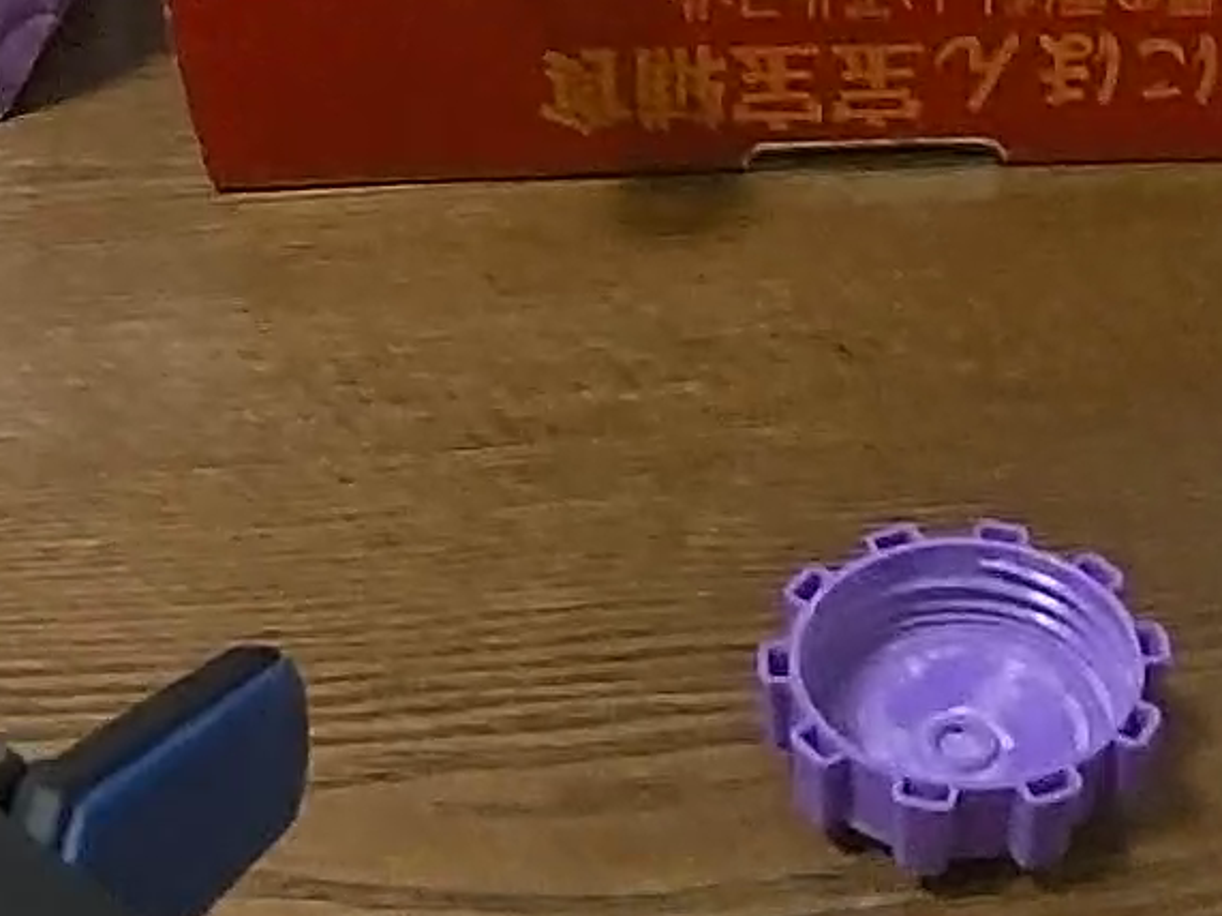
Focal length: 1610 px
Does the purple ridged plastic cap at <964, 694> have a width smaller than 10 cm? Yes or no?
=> yes
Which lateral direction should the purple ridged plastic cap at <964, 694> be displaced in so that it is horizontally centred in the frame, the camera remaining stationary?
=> left
